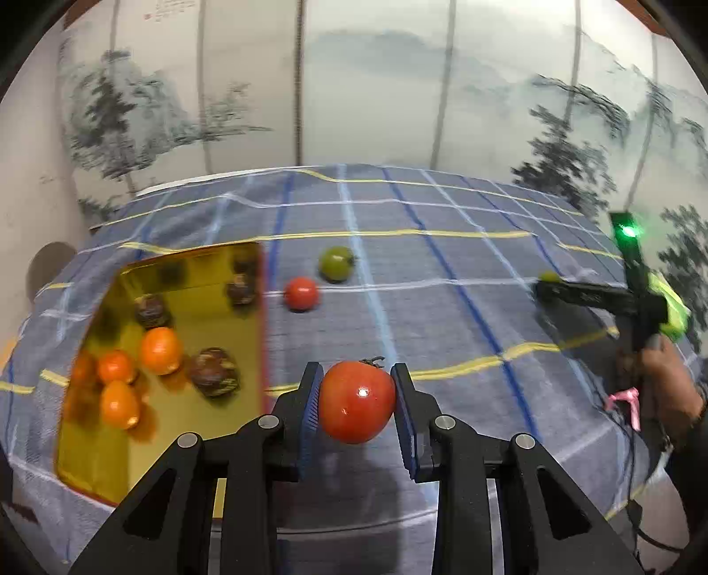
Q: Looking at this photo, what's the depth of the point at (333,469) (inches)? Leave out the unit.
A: 6.0
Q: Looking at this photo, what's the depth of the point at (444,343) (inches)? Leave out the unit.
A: 9.2
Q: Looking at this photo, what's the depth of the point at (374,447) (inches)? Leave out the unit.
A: 6.5
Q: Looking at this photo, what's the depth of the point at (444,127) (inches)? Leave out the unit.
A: 31.3
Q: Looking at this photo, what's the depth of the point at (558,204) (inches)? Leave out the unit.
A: 23.9
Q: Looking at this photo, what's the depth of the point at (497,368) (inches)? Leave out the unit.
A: 8.4
